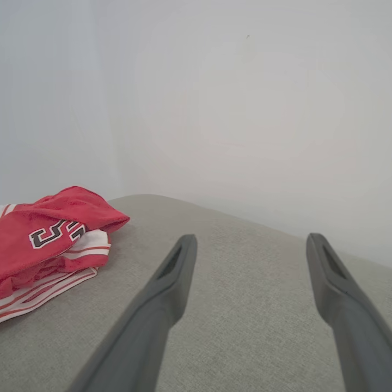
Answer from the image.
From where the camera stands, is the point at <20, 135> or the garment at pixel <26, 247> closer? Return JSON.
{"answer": "garment at pixel <26, 247>"}
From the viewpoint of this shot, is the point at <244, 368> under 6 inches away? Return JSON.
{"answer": false}
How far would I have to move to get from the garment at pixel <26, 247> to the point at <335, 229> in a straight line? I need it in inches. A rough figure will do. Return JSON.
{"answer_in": 21}
